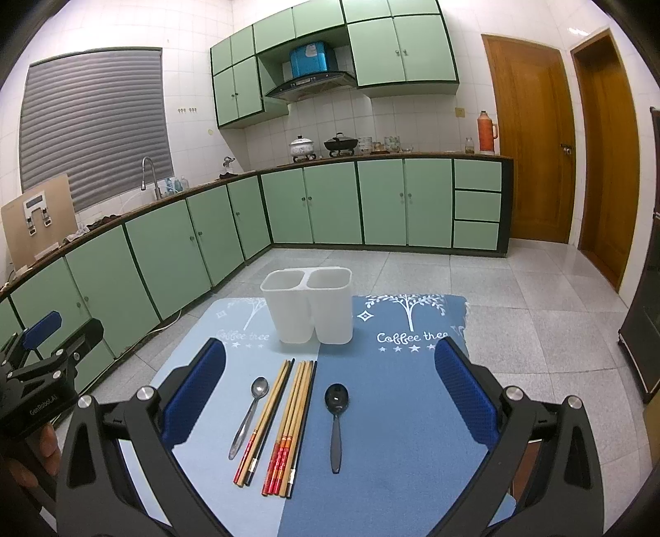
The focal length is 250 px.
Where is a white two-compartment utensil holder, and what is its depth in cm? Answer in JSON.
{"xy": [303, 299], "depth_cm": 41.2}
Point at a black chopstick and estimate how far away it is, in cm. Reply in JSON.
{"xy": [271, 418], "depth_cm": 31.3}
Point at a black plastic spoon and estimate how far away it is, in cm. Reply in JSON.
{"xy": [335, 394], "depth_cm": 33.1}
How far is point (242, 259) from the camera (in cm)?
208.7
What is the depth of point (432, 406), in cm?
29.9
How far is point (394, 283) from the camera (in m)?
1.61
